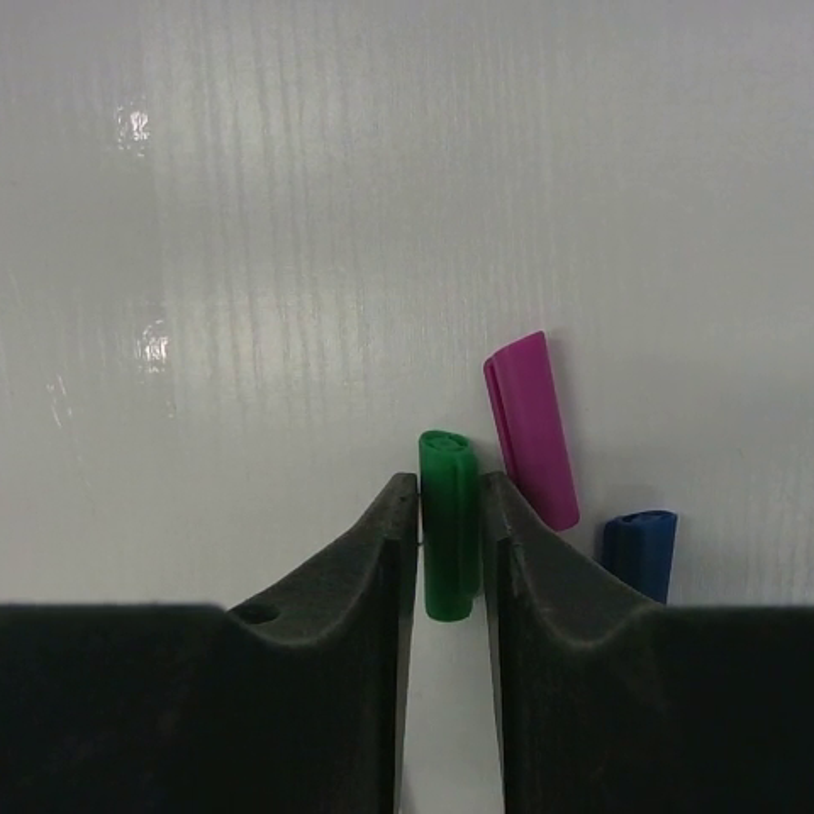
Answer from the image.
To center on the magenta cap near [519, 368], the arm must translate right.
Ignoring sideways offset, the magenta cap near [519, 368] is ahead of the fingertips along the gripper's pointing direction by 0.01 meters.
